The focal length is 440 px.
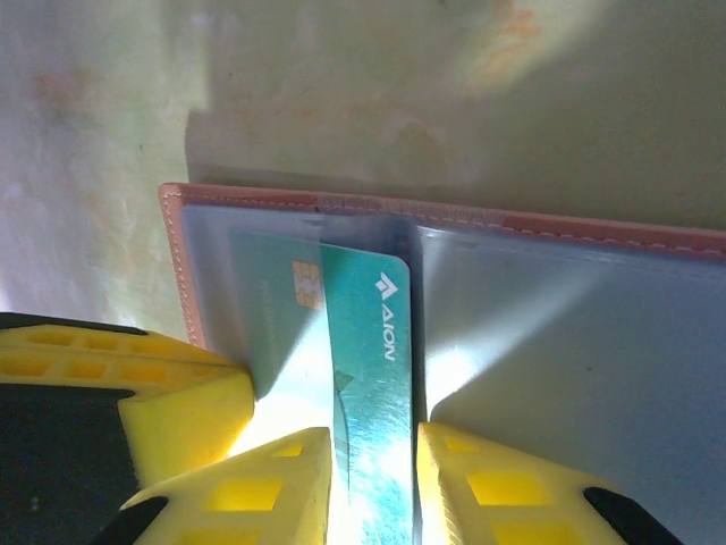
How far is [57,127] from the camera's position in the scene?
6.71 inches

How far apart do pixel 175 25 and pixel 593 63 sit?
10.3cm

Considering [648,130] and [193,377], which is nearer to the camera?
[648,130]

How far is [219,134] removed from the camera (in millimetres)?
117

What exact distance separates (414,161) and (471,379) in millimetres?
44

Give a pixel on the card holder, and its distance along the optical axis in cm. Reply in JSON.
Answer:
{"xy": [567, 341], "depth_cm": 7.6}

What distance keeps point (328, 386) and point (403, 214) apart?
0.046 meters

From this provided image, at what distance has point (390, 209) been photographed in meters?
0.092

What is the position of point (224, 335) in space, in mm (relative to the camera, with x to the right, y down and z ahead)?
(-42, 18, 130)

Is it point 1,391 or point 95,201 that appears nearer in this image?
point 1,391

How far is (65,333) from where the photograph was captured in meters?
0.120

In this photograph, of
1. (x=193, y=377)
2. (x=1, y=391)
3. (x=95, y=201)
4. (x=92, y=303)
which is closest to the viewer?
(x=1, y=391)

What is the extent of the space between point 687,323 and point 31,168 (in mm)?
246

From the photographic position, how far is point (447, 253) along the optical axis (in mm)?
83

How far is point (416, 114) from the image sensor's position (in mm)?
83

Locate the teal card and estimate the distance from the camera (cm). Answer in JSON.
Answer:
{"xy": [369, 375], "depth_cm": 9.7}

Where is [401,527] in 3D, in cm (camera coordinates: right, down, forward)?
(0.9, 6.2, 10.7)

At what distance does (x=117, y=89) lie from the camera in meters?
0.139

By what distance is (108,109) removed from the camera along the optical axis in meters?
0.145
